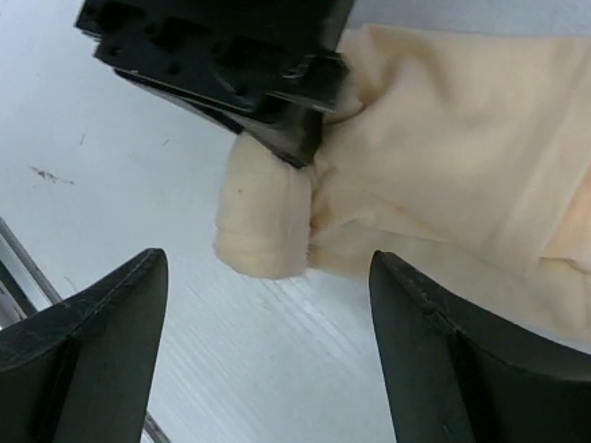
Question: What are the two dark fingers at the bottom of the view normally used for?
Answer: They are normally used to grip and hold objects.

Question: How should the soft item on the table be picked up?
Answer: Pinch a fold gently and lift slowly.

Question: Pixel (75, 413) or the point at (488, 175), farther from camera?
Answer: the point at (488, 175)

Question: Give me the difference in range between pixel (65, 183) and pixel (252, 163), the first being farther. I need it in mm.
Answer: around 74 millimeters

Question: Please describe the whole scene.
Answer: A pale beige or peach cloth lies crumpled and folded on a light-coloured surface. Two black gripper fingers reach in from the bottom, and another black, ridged object covers part of the cloth from above. A dark strip with a lighter line runs across the lower left.

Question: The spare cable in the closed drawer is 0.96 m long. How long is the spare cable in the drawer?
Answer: The spare cable is 0.96 m long.

